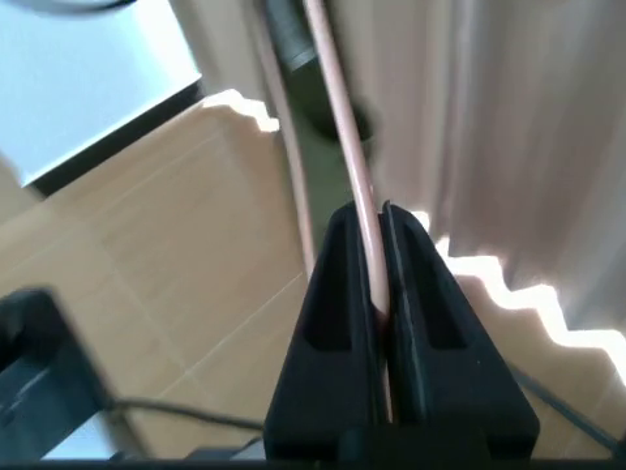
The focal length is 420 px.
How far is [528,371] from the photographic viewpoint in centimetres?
94.3

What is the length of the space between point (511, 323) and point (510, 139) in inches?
18.80

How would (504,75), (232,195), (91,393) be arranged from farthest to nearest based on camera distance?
(232,195) → (504,75) → (91,393)

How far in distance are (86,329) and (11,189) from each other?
0.865 meters

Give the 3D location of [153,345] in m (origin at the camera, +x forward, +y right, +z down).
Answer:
(1.272, -0.464, 0.324)

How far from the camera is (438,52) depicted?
2.466 ft

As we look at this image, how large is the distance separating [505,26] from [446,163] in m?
0.364

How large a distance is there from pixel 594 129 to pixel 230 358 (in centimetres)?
100.2

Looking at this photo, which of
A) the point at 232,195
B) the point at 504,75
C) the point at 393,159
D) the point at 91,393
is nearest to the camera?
the point at 91,393

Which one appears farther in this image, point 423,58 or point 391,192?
point 391,192

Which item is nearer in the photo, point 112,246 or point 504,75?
point 504,75

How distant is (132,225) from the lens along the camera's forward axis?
1550 millimetres

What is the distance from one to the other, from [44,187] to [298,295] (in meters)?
1.263

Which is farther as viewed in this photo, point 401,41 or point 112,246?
point 112,246

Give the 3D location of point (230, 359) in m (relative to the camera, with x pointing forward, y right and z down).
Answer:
(1.182, -0.224, 0.343)

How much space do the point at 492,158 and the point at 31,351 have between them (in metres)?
0.802

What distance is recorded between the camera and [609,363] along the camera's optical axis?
909 mm

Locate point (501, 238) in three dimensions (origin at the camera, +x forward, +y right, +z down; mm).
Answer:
(1008, 464, 8)

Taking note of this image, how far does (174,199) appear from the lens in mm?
1559

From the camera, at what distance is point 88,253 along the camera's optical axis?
1535 mm

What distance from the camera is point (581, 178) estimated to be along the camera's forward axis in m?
0.716

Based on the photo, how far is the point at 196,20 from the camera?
130.3 cm

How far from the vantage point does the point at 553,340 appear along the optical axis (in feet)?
3.181
